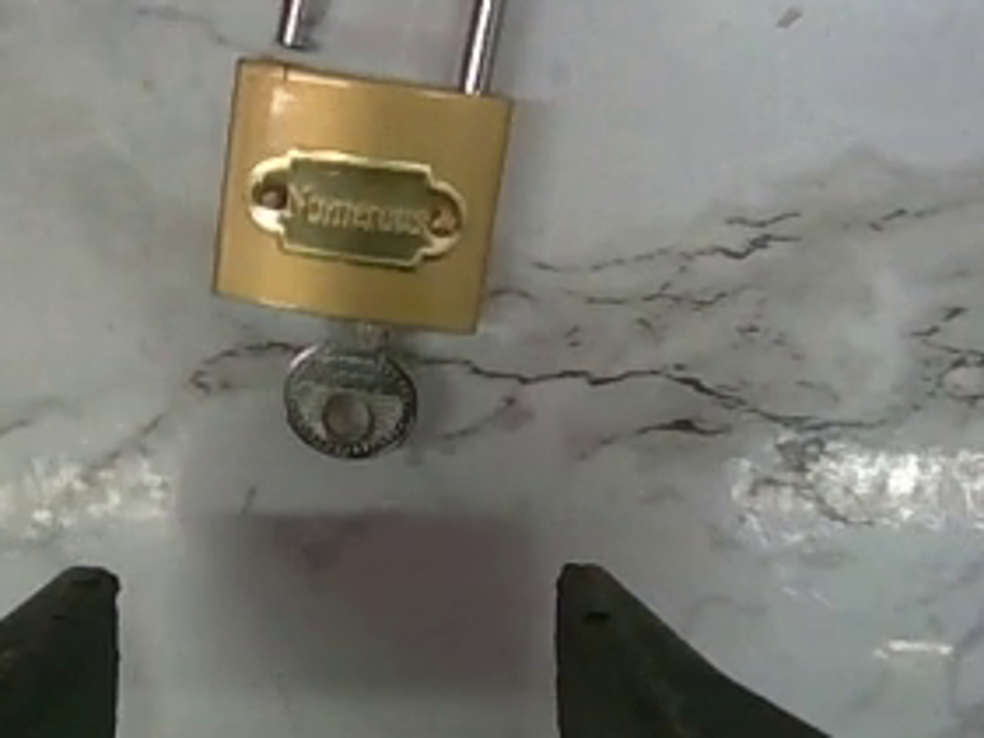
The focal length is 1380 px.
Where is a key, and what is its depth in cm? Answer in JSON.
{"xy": [351, 403], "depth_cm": 16.4}
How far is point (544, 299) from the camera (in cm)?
16.0
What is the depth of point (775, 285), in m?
0.156
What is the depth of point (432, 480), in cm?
16.7
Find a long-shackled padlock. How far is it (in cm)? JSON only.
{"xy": [365, 201], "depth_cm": 14.7}
